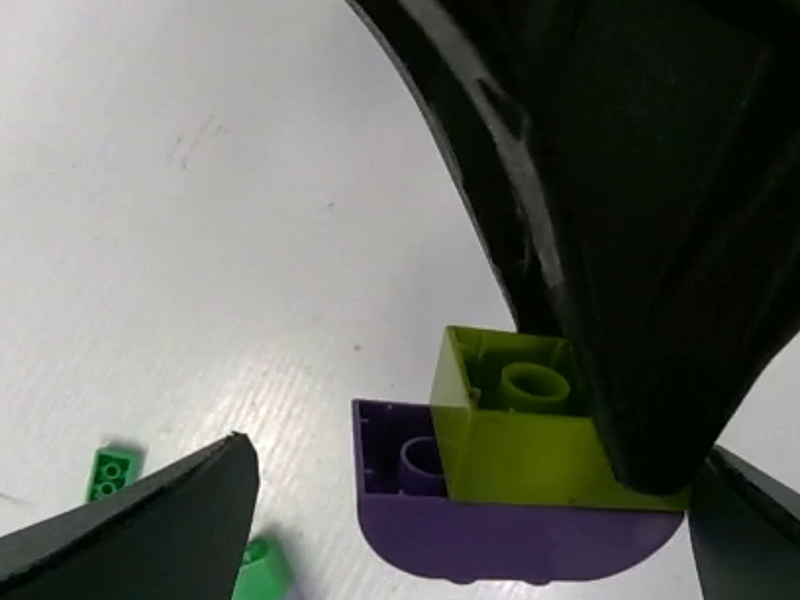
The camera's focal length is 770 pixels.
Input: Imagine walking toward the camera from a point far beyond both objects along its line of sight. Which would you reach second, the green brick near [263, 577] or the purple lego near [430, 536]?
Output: the purple lego
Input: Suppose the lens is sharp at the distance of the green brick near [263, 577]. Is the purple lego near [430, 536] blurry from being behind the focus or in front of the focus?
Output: in front of the focus
